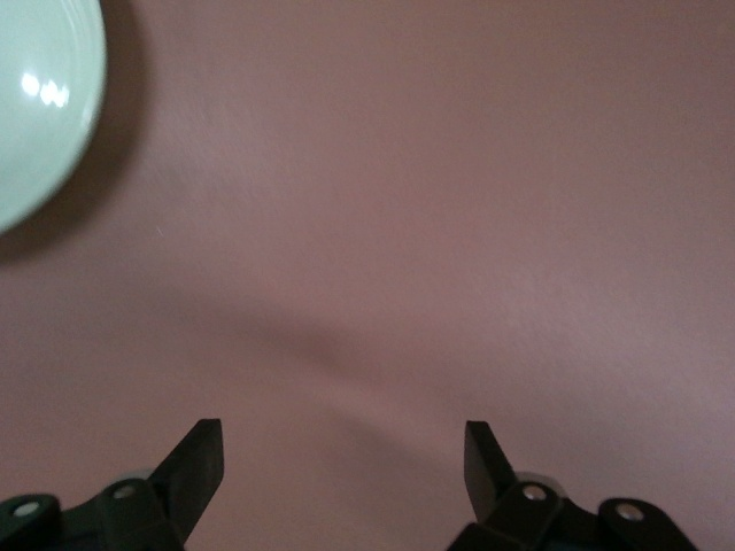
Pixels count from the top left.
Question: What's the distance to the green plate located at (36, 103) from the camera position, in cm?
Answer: The green plate located at (36, 103) appears at a camera distance of 22.6 cm.

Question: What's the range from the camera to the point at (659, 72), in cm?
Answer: From the lens, the point at (659, 72) is about 24.0 cm away.

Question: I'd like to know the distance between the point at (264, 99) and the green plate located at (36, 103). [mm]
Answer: The Euclidean distance from the point at (264, 99) to the green plate located at (36, 103) measures 115 mm.

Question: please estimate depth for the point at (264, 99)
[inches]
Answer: The camera is separated from the point at (264, 99) by 9.2 in.

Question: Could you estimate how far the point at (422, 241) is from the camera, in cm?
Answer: From the viewpoint of this photo, the point at (422, 241) is 24.0 cm away.

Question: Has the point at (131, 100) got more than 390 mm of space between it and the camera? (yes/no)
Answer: No

